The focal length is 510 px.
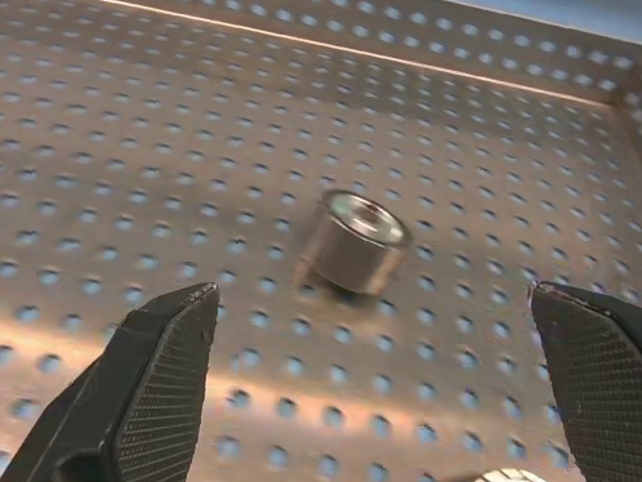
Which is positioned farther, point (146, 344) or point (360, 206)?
point (360, 206)

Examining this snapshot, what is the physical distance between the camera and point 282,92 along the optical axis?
280mm

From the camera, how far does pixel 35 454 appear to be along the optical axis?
0.057 meters

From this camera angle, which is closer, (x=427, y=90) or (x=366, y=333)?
(x=366, y=333)

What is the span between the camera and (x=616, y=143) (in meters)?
0.301

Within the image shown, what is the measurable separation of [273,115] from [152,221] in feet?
0.303

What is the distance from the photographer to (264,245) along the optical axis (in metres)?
0.210

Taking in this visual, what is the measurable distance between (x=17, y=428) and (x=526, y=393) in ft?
0.561

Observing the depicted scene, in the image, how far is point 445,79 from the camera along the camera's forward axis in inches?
12.29

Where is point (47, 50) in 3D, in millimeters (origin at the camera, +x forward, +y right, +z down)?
(266, -146, -101)

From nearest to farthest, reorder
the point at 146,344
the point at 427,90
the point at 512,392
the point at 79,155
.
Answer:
the point at 146,344 < the point at 512,392 < the point at 79,155 < the point at 427,90

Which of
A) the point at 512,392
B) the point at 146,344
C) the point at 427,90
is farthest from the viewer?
the point at 427,90

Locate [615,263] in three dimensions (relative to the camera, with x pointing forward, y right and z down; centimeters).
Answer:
(24.0, 13.9, 1.1)

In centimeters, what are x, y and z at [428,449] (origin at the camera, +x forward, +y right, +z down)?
(16.9, 3.6, 6.9)

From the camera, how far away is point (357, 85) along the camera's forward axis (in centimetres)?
29.4

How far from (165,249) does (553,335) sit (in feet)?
0.494

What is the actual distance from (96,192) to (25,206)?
0.027 meters

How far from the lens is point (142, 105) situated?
25.4 cm

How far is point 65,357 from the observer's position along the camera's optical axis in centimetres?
16.7

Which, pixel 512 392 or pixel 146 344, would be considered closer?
pixel 146 344

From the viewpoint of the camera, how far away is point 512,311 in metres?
0.212

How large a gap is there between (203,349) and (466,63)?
272 millimetres

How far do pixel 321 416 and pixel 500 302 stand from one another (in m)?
0.093
